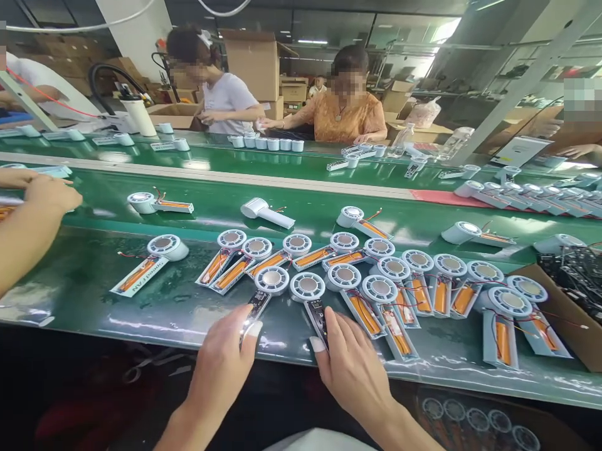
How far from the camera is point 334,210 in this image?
611 millimetres

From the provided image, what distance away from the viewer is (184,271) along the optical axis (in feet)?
1.294

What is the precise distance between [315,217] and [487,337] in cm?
45.1

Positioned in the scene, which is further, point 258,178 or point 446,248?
point 258,178

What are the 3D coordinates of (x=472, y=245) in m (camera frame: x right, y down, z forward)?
(0.465, 0.072, 0.565)

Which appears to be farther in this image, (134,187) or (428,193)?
(428,193)

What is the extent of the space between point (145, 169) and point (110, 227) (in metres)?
0.408

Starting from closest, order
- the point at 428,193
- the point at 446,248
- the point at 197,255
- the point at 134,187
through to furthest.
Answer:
the point at 197,255 < the point at 446,248 < the point at 134,187 < the point at 428,193

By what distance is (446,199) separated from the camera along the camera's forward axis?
2.379ft

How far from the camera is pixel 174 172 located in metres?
0.735

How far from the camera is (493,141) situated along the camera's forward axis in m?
1.235

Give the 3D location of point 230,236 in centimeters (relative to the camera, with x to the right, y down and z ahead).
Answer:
(-14.7, 3.0, 40.4)

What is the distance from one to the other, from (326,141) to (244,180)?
768mm

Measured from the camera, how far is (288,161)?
104.8 cm

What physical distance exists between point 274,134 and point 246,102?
0.441m

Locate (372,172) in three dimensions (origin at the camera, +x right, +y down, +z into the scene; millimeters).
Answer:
(399, -394, 1137)

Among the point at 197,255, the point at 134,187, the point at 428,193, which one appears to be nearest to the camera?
the point at 197,255

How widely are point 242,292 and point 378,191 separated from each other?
23.33 inches

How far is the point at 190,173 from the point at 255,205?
15.98 inches

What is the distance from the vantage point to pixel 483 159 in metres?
1.282

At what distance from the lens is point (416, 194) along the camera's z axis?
72.5 cm

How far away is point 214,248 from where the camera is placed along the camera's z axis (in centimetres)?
45.1
